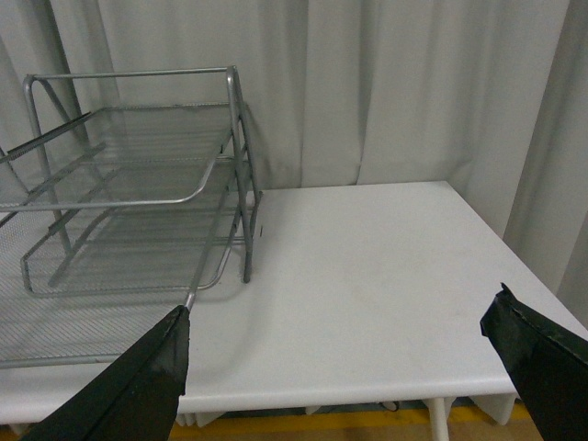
Input: Please compute the straight-line distance between the spot at pixel [200, 188] and the spot at pixel [187, 330]. (Unit: cm)
Output: 29.1 cm.
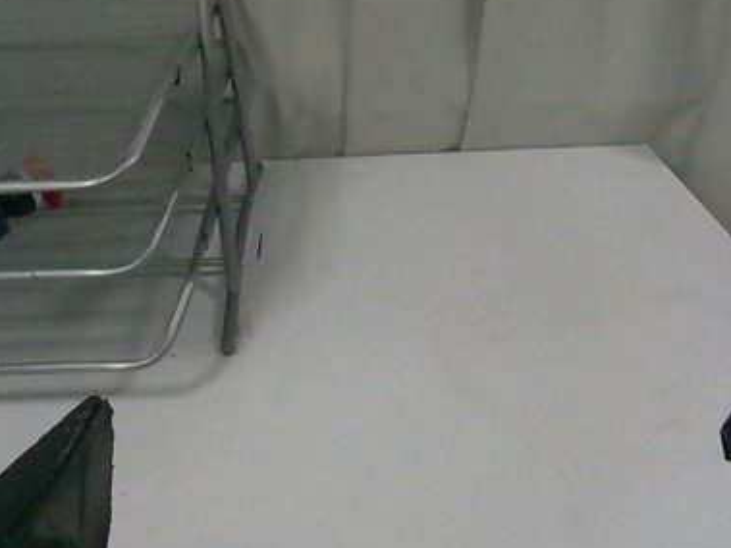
Input: Please compute the straight-line distance between the spot at pixel [243, 280] and the spot at pixel [618, 338]. (Unit: cm)
Output: 27.4 cm.
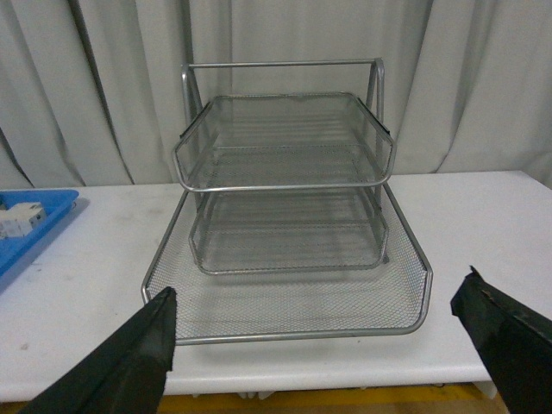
Input: Please compute the straight-line distance between the spot at pixel [534, 148] and the spot at pixel [20, 291]. (Unit: cm)
Output: 95.5 cm.
